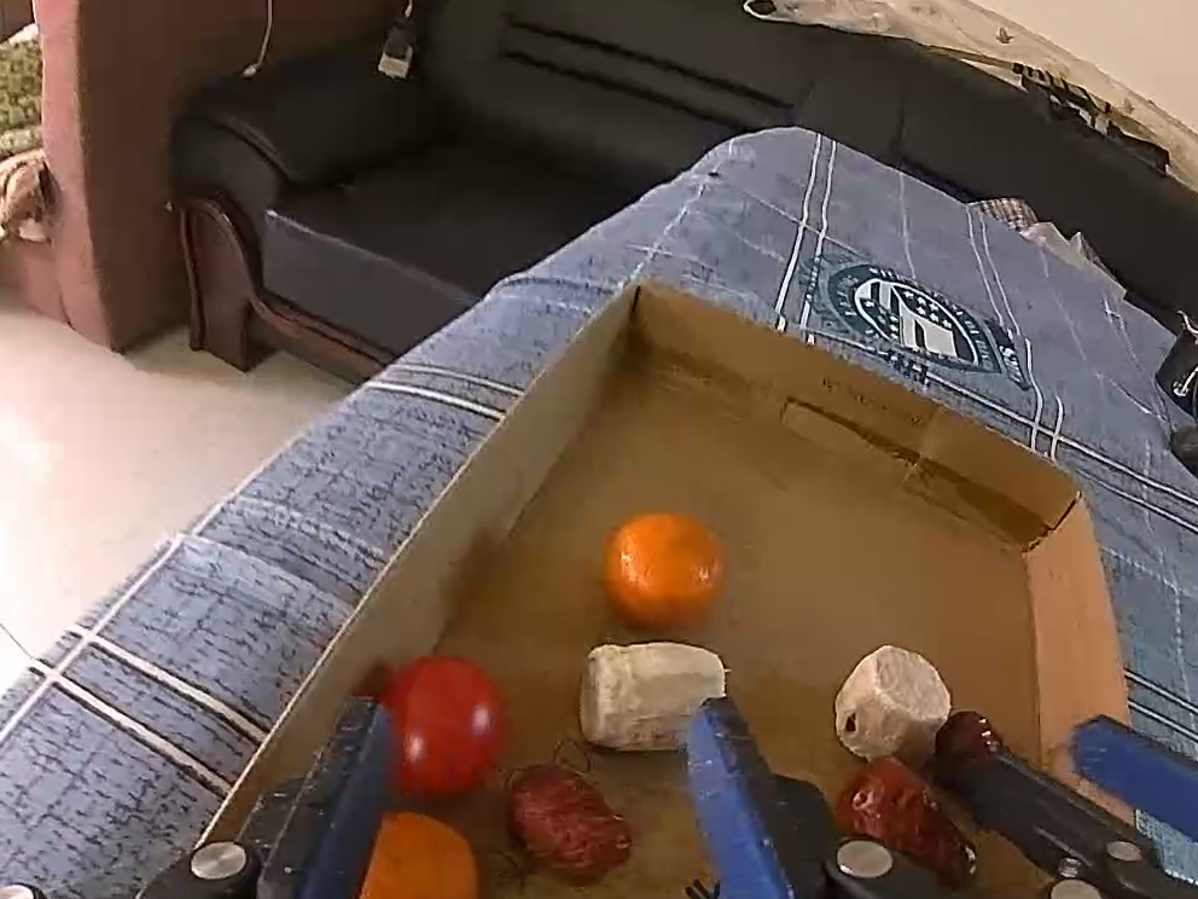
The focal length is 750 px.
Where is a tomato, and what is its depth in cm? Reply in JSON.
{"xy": [447, 720], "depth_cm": 15.3}
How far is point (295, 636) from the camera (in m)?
0.18
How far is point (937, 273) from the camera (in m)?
0.45
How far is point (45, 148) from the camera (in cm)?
103.8
